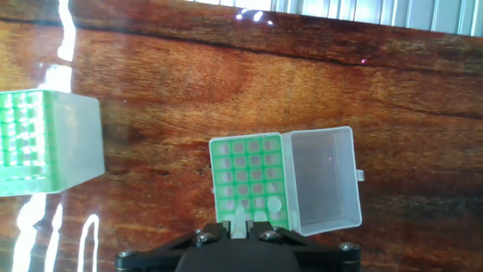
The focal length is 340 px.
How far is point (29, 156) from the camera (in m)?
0.40
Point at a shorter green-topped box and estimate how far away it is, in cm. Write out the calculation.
Location: (50, 134)
Edge pixels: (46, 90), (53, 192)
Size in the image = √((53 − 46)² + (192 − 90)²) = 102 px
Physical size ≈ 12.0 cm
Distance from the camera = focal length × physical size ÷ size in the image = 340 × 12.0 ÷ 102 = 40.0 cm
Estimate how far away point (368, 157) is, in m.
0.53
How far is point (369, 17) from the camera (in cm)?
52.4
